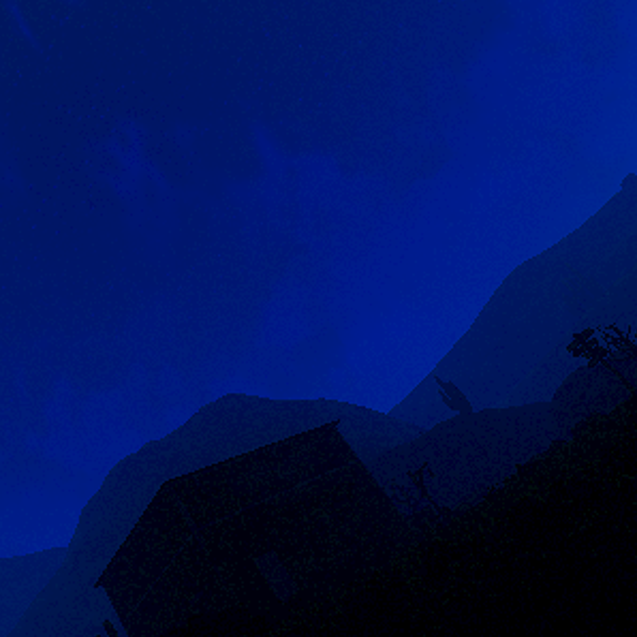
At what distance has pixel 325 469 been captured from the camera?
101 feet

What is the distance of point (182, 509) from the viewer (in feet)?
82.5

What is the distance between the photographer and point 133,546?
27684 millimetres

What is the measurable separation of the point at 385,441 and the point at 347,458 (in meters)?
33.8

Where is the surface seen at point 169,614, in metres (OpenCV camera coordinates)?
(-6.00, 11.75, 26.56)

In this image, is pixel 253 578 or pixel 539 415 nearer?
pixel 253 578

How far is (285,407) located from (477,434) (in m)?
30.3

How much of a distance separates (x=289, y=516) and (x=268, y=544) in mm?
2077

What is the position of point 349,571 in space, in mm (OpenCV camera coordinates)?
(942, 8685, 23661)

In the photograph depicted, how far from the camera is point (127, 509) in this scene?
68146 mm

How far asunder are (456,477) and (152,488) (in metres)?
34.5

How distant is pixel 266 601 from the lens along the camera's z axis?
79.8 feet

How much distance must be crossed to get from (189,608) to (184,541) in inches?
106

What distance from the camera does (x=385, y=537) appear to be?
27.1 metres

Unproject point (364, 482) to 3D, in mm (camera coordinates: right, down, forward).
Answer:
(1923, 7427, 31495)

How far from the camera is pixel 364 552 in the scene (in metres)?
26.4

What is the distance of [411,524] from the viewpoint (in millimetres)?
31287

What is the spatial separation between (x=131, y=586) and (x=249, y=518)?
6.52 m

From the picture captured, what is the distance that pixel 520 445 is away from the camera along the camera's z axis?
49.0 m
